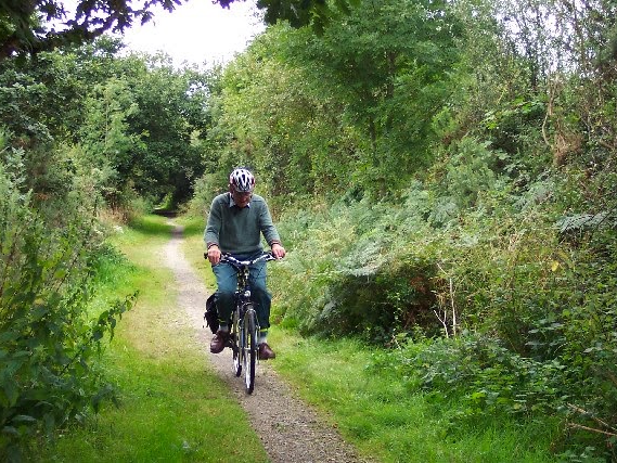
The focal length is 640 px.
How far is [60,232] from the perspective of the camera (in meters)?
5.40

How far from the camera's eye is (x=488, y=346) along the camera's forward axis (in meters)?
6.14

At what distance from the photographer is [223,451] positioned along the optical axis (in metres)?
5.35

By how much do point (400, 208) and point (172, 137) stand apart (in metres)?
27.1

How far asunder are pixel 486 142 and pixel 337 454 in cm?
856

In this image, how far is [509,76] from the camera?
49.7 feet

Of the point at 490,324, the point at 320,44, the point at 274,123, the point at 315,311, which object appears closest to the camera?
the point at 490,324

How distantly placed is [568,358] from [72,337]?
13.2 ft

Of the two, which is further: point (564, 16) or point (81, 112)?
point (81, 112)

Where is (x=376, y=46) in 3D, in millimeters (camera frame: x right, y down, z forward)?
(1388, -3765, 12985)

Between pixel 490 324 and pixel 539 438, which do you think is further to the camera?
pixel 490 324

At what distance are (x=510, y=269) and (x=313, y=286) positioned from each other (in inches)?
165

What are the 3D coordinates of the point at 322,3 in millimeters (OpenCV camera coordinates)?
(102, -1647, 4636)

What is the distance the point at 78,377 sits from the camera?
440 centimetres

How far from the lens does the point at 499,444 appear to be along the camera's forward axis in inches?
203

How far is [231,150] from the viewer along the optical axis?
2939 centimetres

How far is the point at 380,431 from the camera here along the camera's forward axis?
590cm

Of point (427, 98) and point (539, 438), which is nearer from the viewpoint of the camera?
point (539, 438)

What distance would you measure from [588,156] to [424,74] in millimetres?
6876

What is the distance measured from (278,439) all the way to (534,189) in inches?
227

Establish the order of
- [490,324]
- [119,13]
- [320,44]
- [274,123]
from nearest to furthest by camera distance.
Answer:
[119,13] → [490,324] → [320,44] → [274,123]

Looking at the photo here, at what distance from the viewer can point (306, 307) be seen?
416 inches

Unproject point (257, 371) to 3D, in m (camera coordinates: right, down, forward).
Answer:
(-0.65, 1.78, 8.17)
